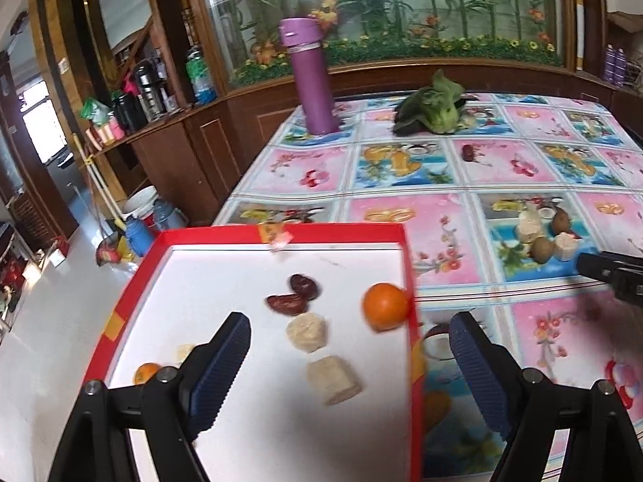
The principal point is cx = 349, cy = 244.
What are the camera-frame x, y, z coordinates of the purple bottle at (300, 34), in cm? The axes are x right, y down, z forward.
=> (-7.7, -32.9, 37.5)
